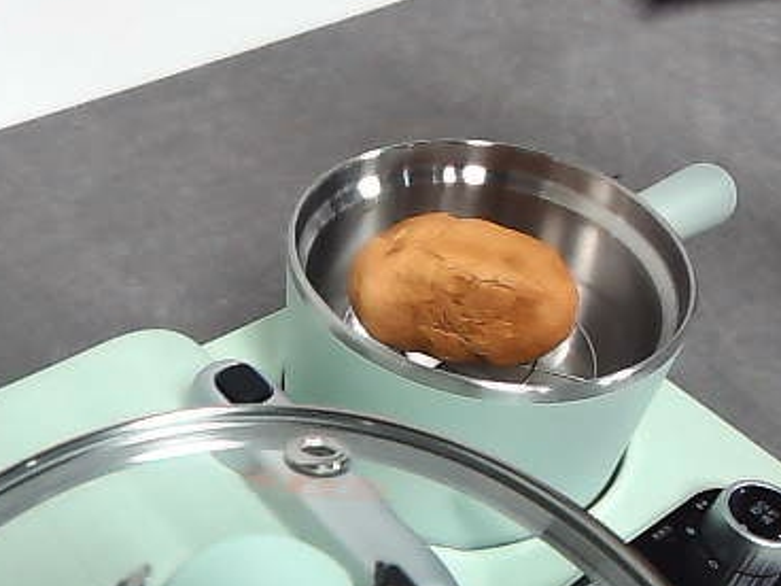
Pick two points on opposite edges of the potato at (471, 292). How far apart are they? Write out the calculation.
Physical size ≈ 9.1 cm
Endpoints: (351, 269), (578, 314)
Size in the image = √((578 − 351)² + (314 − 269)²) = 231 px
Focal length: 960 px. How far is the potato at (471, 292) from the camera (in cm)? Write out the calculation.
Depth = focal length × physical size / size in the image = 960 × 9.1 / 231 = 37.8 cm
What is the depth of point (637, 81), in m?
0.76
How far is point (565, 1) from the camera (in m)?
0.85
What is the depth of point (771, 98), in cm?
74.7
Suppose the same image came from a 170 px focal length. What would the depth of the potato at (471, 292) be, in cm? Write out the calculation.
Depth = focal length × physical size / size in the image = 170 × 9.1 / 231 = 6.7 cm
